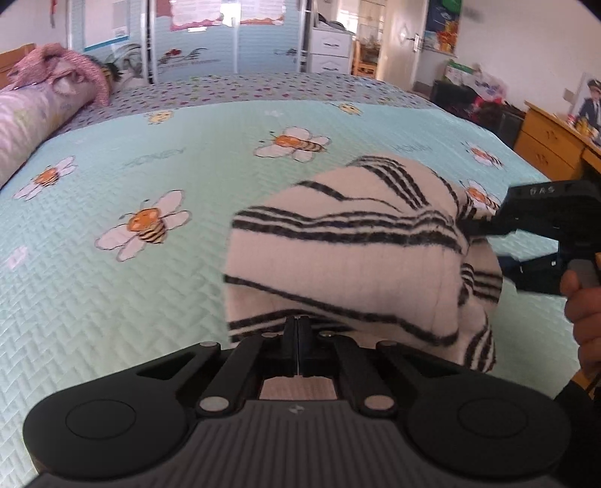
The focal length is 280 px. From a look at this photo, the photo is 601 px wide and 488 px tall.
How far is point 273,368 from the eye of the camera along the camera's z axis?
0.096 meters

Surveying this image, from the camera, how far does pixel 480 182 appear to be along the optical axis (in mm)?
515

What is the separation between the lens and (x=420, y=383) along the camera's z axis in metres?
0.066

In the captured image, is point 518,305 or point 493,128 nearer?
point 518,305

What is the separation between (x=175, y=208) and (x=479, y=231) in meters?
0.366

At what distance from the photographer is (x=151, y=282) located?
0.884 ft

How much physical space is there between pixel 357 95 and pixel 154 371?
4.013 feet

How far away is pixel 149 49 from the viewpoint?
156.5 centimetres

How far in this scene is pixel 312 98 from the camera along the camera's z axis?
0.887m

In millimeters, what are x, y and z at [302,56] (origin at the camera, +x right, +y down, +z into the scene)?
(51, -1735, 2010)

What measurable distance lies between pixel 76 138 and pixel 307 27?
84.52 inches

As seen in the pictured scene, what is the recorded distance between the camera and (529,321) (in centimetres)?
25.2

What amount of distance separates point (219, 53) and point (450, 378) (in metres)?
2.505

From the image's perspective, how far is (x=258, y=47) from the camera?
72.80 inches

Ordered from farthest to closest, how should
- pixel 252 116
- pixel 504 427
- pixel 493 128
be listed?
pixel 493 128
pixel 252 116
pixel 504 427

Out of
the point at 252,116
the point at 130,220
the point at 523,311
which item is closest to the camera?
the point at 523,311

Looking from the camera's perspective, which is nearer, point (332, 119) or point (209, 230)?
point (209, 230)

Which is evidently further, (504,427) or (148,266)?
(148,266)

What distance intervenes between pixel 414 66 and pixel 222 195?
8.968ft

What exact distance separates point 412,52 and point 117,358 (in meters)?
3.067

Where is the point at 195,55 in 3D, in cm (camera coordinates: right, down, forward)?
(-82.4, -162.0, 174.3)

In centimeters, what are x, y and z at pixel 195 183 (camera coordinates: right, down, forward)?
(-16.0, -11.4, 41.5)

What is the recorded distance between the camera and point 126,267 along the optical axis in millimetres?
280
